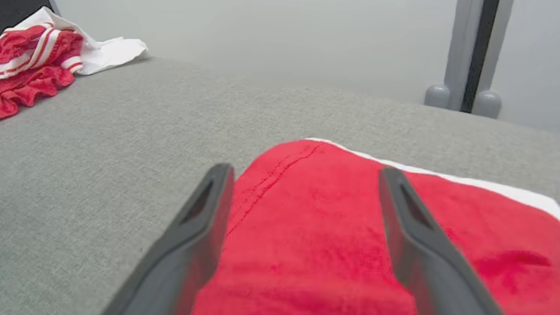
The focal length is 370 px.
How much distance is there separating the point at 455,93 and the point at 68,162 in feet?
1.830

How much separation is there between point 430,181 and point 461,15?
1.469 ft

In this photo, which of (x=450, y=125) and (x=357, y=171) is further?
(x=450, y=125)

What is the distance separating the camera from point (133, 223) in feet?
0.790

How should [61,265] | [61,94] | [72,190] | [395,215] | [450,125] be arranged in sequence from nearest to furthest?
1. [395,215]
2. [61,265]
3. [72,190]
4. [450,125]
5. [61,94]

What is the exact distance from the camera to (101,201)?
0.263m

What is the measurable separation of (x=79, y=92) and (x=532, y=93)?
62.3 centimetres

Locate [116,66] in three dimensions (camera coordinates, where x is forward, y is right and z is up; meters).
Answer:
(0.498, -0.214, 0.120)

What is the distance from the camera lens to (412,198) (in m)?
0.091

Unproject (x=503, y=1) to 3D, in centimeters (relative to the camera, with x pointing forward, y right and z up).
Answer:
(48.7, 31.4, 22.1)

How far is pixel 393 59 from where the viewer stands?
612mm

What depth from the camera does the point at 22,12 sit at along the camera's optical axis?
6.159ft

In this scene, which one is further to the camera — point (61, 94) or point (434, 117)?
point (61, 94)

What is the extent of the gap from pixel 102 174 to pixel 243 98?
5.92 inches

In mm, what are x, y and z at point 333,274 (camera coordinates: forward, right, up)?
(148, 22, -47)

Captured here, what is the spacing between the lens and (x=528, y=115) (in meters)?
0.554

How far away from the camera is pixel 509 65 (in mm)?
530

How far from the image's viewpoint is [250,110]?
352 mm

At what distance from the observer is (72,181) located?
0.284 metres

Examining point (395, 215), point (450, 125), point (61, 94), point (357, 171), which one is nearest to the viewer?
point (395, 215)

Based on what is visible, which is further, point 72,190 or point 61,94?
point 61,94

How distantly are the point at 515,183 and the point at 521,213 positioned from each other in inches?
3.36

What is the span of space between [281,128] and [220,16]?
51.8 cm
